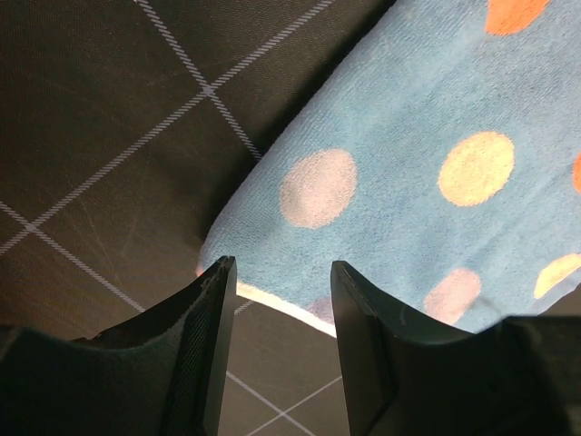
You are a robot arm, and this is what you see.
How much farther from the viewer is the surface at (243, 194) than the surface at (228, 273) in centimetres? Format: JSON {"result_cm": 3.9}
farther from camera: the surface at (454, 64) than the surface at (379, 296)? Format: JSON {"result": true}
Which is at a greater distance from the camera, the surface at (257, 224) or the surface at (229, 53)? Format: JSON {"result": "surface at (257, 224)"}
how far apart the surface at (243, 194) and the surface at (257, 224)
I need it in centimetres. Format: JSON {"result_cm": 1.6}
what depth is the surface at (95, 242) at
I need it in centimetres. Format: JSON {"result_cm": 17.5}
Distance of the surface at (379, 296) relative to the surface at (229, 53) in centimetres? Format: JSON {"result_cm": 11.6}
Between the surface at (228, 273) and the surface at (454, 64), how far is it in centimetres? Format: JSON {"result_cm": 13.9}
